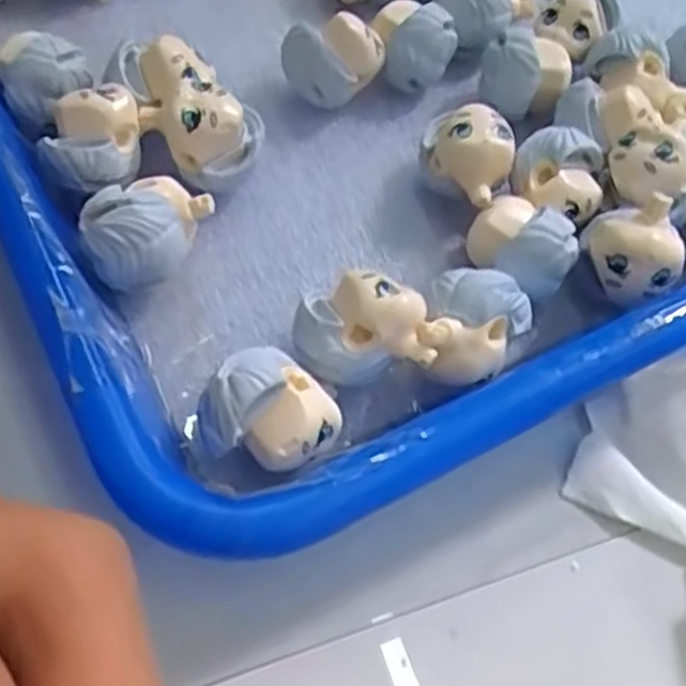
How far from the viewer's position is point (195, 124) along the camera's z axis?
0.188 meters

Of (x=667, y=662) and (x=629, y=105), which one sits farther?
(x=629, y=105)

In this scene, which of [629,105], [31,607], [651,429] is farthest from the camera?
[629,105]

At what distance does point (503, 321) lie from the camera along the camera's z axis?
0.175 meters

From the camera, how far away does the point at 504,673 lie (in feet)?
0.542

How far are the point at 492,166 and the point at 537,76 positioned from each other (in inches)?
1.48

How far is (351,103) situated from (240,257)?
5.9 cm

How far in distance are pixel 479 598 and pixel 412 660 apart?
0.77 inches

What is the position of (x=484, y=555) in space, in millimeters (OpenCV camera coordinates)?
(30, 46, 177)

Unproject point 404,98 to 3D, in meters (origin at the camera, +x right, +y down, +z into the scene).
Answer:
(0.018, -0.071, 0.232)

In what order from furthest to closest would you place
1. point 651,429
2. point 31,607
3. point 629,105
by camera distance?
point 629,105, point 651,429, point 31,607

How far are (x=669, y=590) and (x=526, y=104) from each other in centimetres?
12.8

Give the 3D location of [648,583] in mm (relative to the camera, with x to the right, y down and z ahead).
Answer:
(65, 51, 177)

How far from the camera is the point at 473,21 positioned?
23.2cm

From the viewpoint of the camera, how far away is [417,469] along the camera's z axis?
0.154 m

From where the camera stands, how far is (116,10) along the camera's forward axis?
242 millimetres

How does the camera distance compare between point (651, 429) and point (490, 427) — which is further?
point (651, 429)

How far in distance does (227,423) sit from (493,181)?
0.095 metres

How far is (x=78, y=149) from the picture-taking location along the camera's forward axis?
18.3 centimetres

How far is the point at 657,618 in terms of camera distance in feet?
0.569

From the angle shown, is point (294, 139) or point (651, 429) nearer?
point (651, 429)

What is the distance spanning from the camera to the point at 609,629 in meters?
0.172

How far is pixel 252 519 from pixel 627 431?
0.092 m
